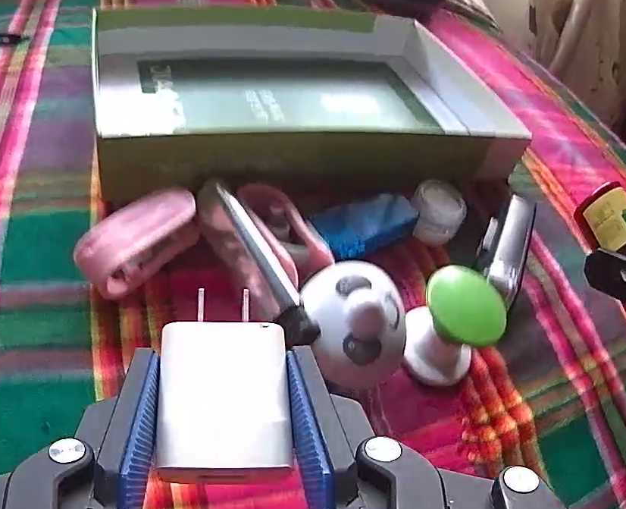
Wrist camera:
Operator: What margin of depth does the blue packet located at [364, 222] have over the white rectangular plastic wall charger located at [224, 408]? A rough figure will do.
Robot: 97 millimetres
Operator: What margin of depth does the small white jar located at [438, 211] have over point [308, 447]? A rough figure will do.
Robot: 125 millimetres
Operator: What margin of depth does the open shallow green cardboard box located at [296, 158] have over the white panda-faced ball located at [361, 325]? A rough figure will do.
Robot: 46 millimetres
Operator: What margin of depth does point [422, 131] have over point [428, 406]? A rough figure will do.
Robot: 54 millimetres
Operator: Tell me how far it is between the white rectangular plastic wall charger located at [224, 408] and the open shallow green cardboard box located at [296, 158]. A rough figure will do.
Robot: 128 millimetres
